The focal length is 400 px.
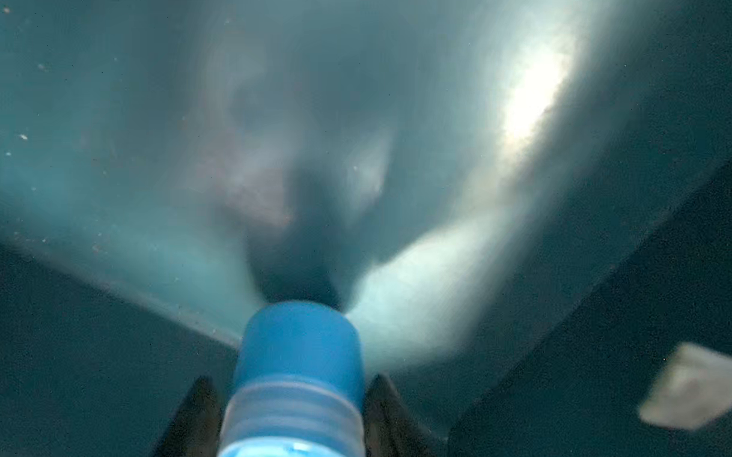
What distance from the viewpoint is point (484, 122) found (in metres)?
0.091

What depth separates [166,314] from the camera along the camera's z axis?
5.46 inches

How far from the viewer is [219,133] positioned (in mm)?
98

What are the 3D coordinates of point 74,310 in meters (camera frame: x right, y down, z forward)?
(-0.097, 0.026, 0.122)

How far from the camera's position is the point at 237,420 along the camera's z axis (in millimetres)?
83

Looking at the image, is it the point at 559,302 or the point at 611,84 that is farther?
the point at 559,302

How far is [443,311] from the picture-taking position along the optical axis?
0.414ft

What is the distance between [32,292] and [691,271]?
0.173 metres

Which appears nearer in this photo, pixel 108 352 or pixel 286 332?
pixel 286 332

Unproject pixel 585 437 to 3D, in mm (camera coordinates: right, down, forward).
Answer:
(46, 42, 106)

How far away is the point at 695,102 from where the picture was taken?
0.281 ft

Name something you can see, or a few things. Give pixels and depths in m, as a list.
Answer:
- light blue paint can (295,408): 0.084 m

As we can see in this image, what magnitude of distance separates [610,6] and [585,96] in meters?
0.016

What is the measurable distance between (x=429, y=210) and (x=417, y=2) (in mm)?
46

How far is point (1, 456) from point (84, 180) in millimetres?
70

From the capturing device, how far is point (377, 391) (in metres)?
0.096

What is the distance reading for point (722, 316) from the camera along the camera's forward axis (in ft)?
0.284

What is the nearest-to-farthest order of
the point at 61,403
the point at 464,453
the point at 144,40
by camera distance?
the point at 144,40, the point at 61,403, the point at 464,453
